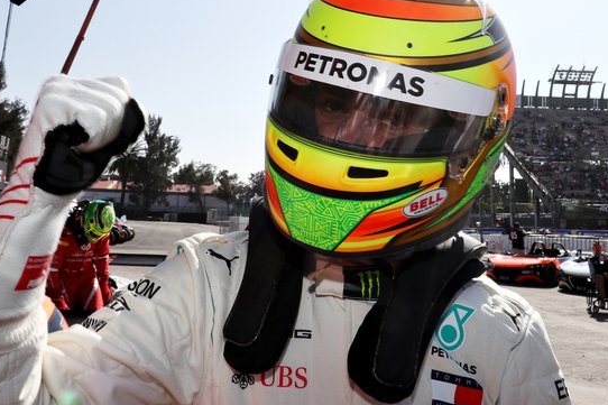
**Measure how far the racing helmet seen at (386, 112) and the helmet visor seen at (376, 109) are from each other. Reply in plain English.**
They're about 1.2 cm apart.

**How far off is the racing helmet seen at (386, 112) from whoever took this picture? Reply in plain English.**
Around 68.7 cm.

